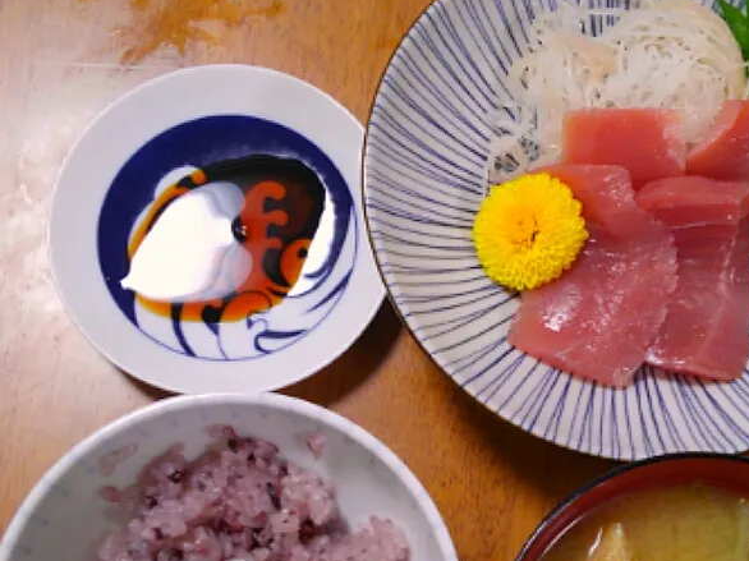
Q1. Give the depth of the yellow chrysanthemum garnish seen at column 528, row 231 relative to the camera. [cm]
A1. About 40 cm.

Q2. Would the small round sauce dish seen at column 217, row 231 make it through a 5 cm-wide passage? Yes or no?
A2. No.

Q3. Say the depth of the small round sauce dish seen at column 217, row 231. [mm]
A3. About 431 mm.

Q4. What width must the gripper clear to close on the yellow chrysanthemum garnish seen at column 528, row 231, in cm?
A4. About 3 cm.

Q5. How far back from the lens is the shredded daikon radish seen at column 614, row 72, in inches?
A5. About 17 in.

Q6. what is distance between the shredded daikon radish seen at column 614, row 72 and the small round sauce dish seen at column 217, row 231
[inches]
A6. About 5 in.

